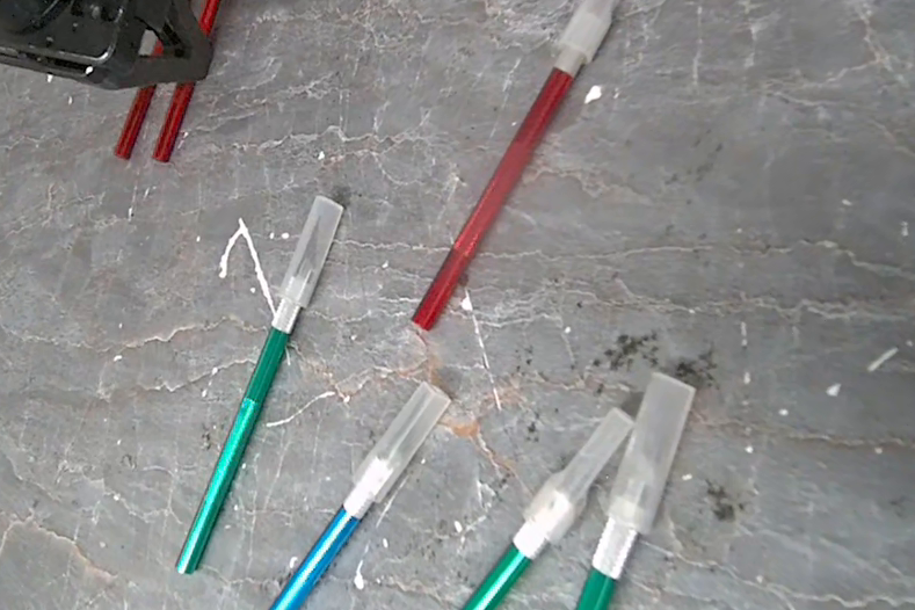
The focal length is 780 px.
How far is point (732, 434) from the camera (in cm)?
21.0
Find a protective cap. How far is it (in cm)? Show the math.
Position in the image: (392, 452)
Edge pixels: (348, 512), (439, 389)
Apparent size = √((439 - 348)² + (512 - 389)²) = 153 px
True size ≈ 4.9 cm
Distance = focal length · true size / apparent size = 780 · 4.9 / 153 = 25.0 cm
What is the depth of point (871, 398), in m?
0.195
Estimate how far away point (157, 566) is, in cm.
31.2
